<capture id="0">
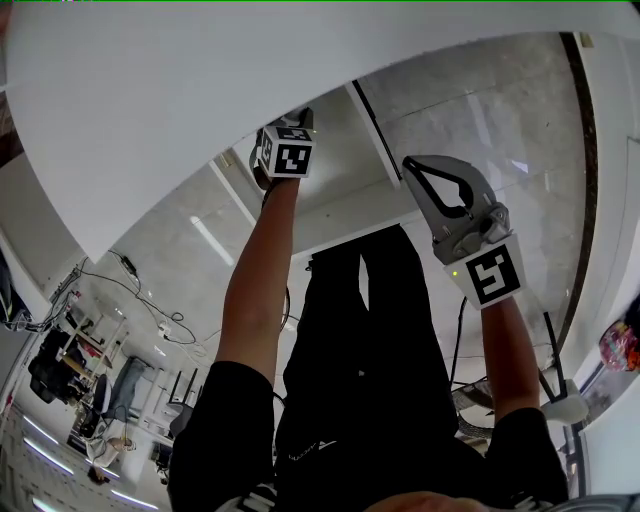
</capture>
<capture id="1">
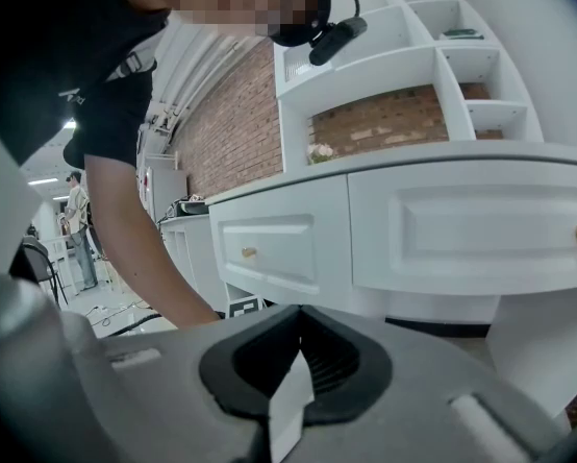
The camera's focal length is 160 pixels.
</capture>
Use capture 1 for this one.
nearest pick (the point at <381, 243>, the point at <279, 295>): the point at <381, 243>
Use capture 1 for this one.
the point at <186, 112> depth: 2123 millimetres
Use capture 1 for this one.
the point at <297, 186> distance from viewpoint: 231 millimetres
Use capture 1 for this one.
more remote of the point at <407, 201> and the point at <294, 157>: the point at <294, 157>
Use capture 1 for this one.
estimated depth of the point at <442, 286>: 122 millimetres
